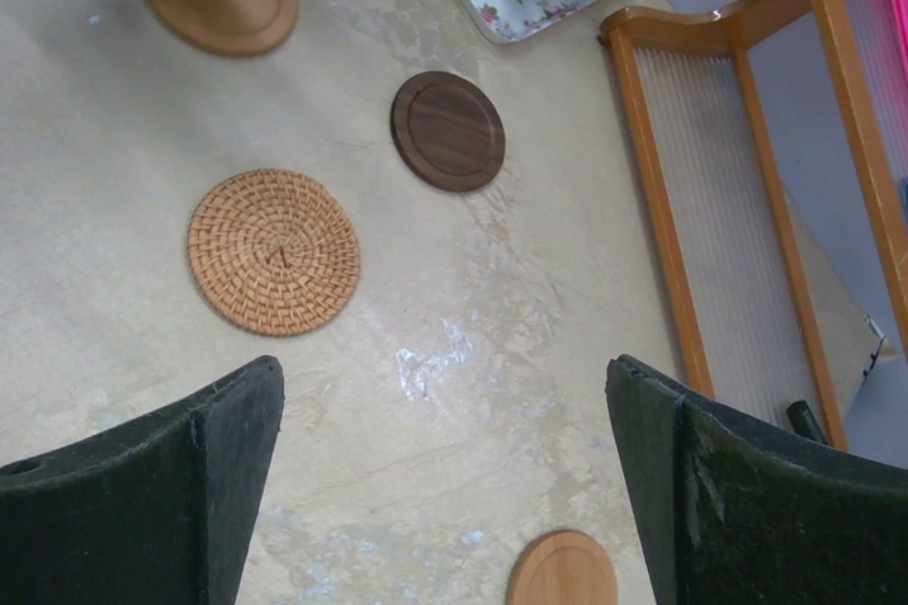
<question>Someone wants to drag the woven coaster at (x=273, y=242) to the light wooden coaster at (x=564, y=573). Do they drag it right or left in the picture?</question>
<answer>right</answer>
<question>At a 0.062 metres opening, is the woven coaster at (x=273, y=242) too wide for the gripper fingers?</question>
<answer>yes</answer>
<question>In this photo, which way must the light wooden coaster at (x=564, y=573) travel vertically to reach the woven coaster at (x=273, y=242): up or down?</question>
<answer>up</answer>
